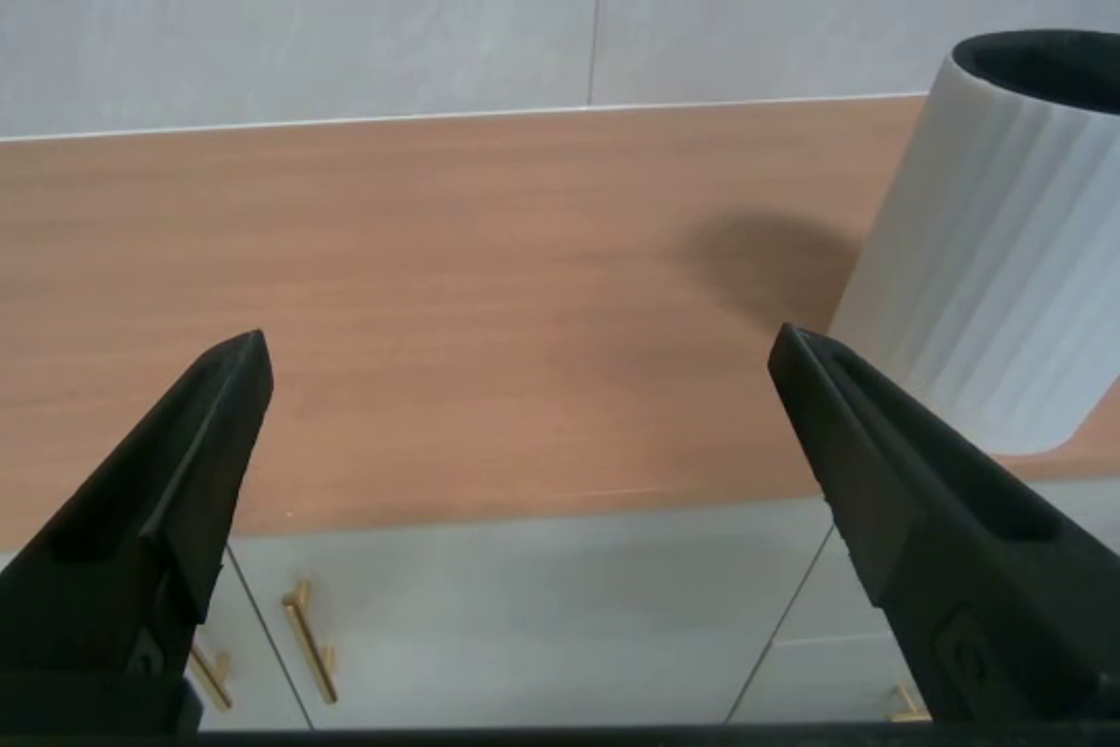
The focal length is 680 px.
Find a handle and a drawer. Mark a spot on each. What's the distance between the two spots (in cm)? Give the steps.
Handle: at (299, 598), depth ≈ 43.9 cm
Drawer: at (556, 621), depth ≈ 51.1 cm
Gap across the image ≈ 18.0 cm
Depth gap = 51.1 − 43.9 = 7.2 cm
Distance = √(gap across the image² + depth gap²) = √(18.0² + 7.2²) = 19.4 cm
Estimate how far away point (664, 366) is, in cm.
48.2
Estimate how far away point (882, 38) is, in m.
0.822
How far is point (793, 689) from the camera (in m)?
0.690
